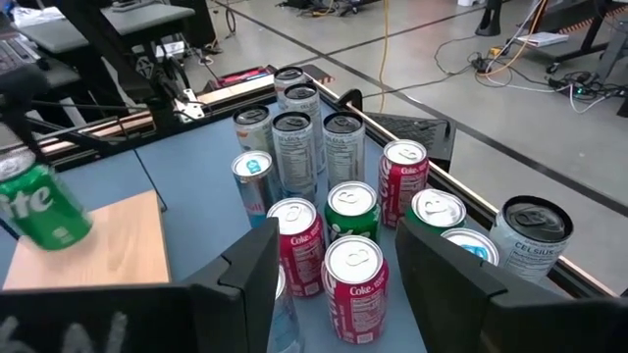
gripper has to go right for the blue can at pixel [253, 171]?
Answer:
Nope.
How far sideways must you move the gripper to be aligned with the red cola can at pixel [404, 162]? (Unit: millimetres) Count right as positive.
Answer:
97
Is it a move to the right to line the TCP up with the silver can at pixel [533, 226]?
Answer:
Yep.
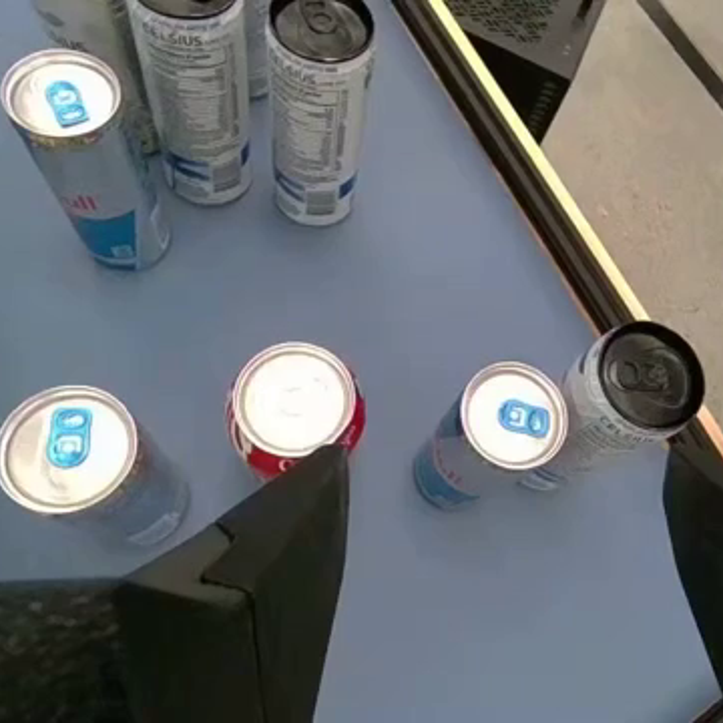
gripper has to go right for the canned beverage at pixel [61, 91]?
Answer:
Nope.
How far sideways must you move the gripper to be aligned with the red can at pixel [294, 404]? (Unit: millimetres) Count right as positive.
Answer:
-84
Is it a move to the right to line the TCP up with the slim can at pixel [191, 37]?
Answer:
Nope.
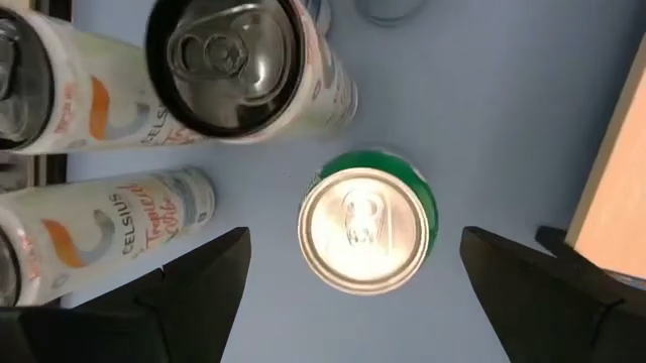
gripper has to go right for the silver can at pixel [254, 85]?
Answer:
Nope.
